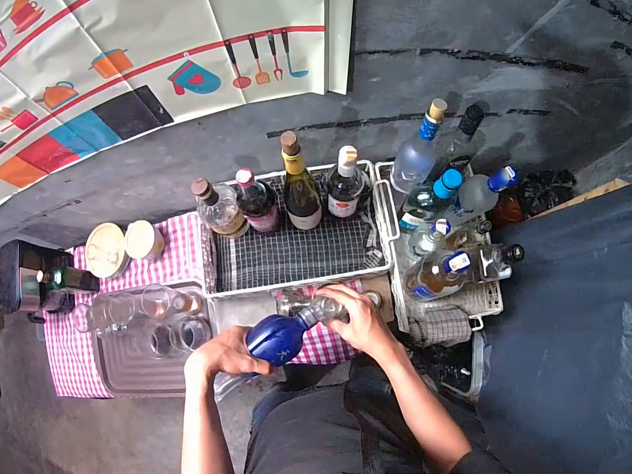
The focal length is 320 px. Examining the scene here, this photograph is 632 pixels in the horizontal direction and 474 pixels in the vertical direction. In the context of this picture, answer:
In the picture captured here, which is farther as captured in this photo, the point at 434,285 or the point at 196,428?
the point at 434,285

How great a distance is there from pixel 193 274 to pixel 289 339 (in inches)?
16.31

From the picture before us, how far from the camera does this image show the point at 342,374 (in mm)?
1248

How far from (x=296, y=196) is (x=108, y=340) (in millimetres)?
693

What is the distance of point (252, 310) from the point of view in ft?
2.274

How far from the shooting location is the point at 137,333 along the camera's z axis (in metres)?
0.735

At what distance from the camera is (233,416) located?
4.237ft

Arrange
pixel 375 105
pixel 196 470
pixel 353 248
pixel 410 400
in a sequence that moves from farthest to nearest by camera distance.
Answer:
pixel 353 248 → pixel 375 105 → pixel 410 400 → pixel 196 470

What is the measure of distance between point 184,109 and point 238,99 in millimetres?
89

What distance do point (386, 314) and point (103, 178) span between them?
70.5cm

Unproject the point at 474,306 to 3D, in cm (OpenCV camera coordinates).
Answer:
(38.9, 16.6, 69.2)

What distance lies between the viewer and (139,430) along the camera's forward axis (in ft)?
4.286

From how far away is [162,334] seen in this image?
71.0 cm

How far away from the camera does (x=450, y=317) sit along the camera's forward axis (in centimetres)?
61.0

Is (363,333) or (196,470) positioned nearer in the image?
(196,470)

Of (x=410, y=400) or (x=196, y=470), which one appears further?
(x=410, y=400)

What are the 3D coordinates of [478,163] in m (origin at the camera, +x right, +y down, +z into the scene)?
(0.467, -0.222, 0.812)

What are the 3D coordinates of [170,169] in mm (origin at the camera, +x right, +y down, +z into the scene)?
(-310, -149, 614)

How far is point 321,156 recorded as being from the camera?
667 millimetres

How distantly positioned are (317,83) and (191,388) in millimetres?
492

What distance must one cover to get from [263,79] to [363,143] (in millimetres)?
293

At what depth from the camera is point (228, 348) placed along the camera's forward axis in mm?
435

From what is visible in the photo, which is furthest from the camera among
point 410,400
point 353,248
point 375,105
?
point 353,248
